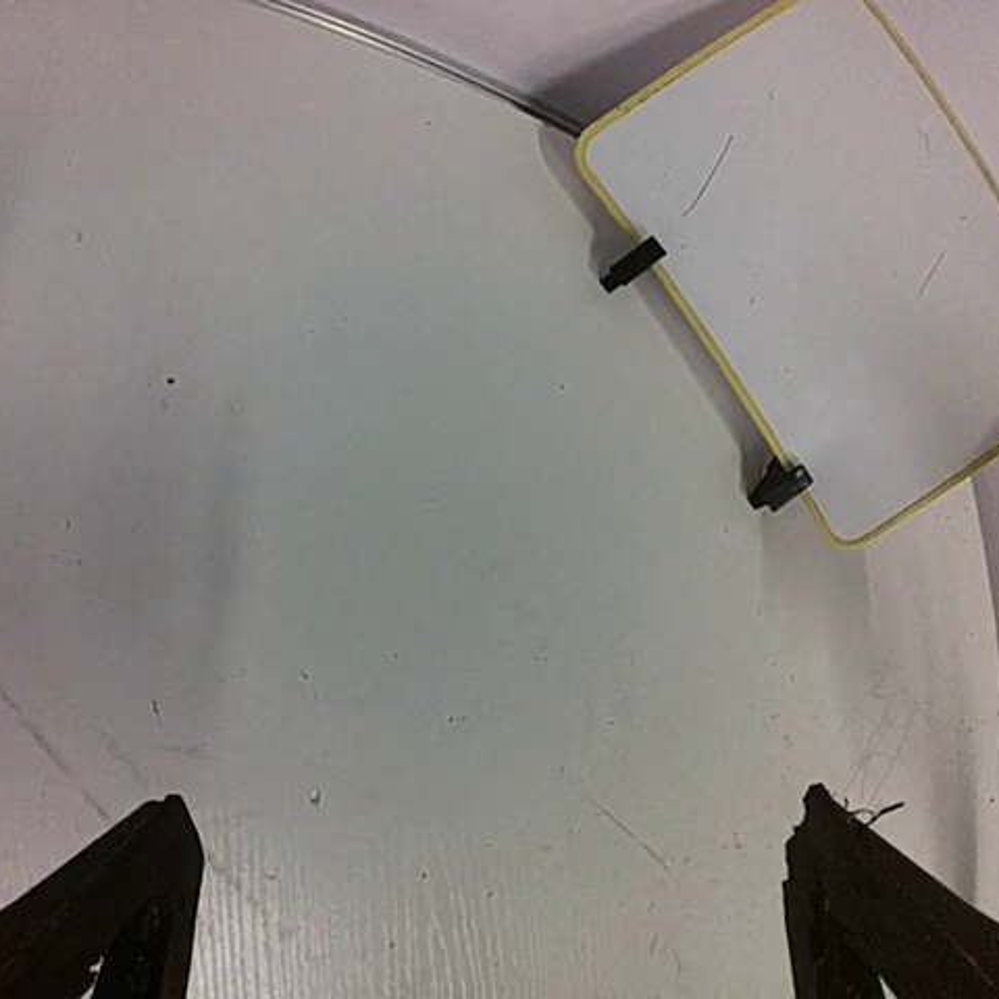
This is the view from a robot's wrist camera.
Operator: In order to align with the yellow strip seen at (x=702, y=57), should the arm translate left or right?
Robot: right
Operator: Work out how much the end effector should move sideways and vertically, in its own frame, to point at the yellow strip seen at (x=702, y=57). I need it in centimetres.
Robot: right: 11.5 cm, then up: 16.1 cm
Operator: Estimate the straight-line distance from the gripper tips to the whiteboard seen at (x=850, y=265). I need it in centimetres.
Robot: 37.6 cm
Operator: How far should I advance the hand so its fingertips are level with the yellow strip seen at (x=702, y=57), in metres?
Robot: 0.350 m
